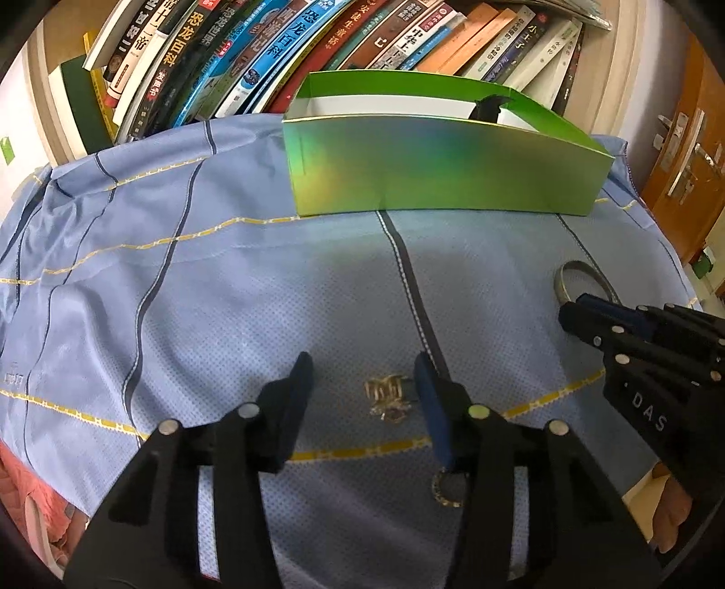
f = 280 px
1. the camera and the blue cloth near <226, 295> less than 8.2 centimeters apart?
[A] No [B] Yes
[A] No
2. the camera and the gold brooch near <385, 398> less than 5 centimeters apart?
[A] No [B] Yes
[A] No
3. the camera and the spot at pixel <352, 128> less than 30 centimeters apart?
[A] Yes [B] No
[A] Yes
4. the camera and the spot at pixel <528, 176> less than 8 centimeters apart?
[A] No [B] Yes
[A] No
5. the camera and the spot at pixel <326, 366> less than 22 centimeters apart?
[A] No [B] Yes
[B] Yes
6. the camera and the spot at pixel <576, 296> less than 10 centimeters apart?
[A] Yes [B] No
[B] No
